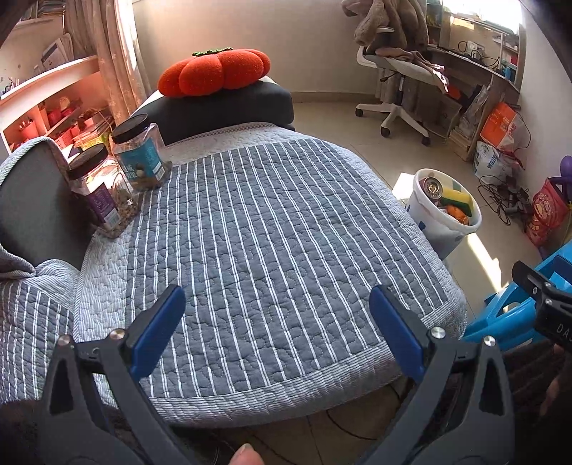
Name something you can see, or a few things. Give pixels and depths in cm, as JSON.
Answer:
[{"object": "orange pumpkin cushion", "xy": [214, 73], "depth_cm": 43.0}, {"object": "striped grey quilt", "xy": [257, 233], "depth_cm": 33.4}]

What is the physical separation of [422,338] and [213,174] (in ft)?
1.433

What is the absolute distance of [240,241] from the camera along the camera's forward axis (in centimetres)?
32.3

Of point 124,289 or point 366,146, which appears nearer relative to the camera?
point 124,289

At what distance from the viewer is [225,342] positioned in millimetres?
227

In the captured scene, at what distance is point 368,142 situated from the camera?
104.3 cm

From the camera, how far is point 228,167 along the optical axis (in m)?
0.441

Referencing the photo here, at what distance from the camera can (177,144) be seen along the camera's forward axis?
1.725 feet

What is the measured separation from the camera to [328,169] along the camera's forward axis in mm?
430

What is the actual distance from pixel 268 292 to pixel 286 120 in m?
0.525

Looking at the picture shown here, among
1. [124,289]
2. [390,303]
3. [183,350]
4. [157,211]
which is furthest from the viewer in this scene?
[157,211]

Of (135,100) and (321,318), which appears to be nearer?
(321,318)

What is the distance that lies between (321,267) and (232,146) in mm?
354

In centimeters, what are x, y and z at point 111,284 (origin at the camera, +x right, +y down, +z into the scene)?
(-26.3, 9.2, 27.0)

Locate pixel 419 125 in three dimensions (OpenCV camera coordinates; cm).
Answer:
(87.7, -62.4, 104.1)

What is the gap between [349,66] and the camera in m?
1.287

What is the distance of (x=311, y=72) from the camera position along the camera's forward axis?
131.4 centimetres

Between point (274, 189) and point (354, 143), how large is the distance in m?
0.831
